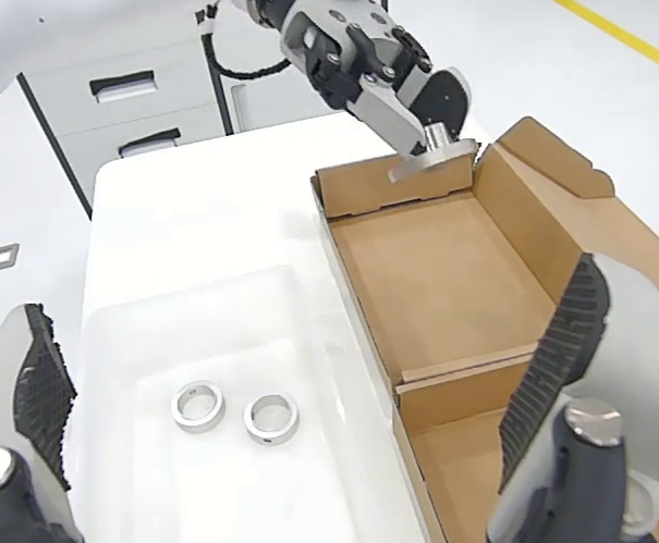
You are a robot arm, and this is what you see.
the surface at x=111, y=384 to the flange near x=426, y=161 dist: 40 centimetres
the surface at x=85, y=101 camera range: 105 centimetres
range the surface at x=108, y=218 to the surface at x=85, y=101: 46 centimetres
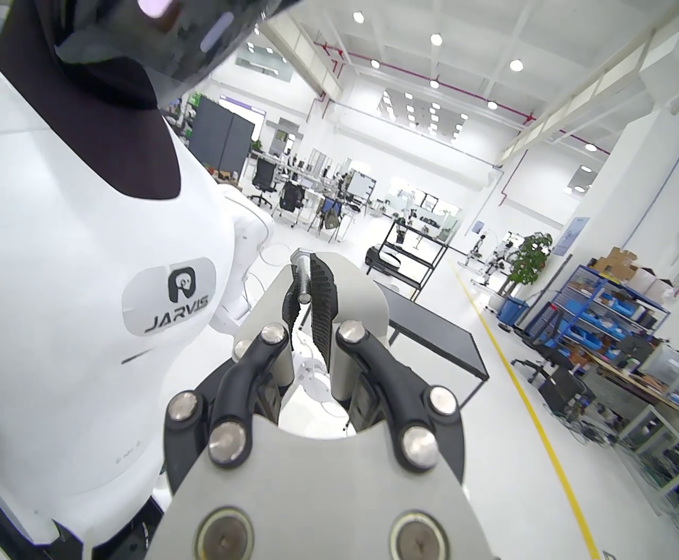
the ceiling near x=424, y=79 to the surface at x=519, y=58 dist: 243 centimetres
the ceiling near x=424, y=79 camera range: 625 centimetres
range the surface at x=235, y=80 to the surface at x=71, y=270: 854 centimetres
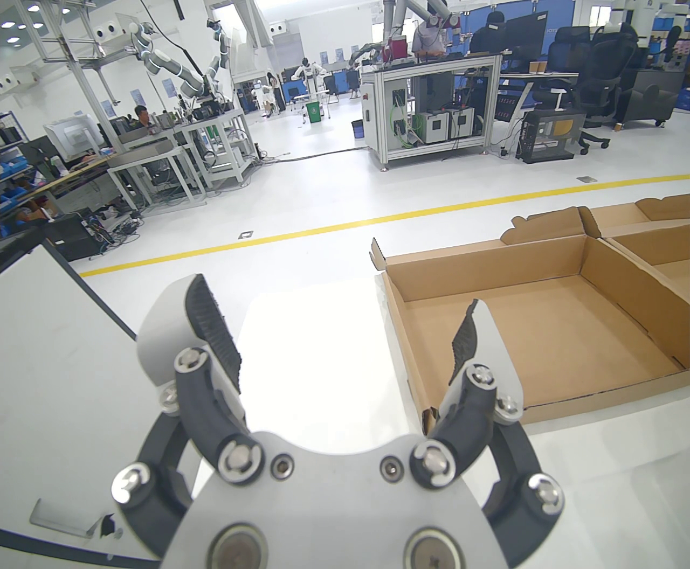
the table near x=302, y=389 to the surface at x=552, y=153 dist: 332 centimetres
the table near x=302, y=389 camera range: 33 centimetres
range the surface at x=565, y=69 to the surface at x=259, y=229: 420 centimetres
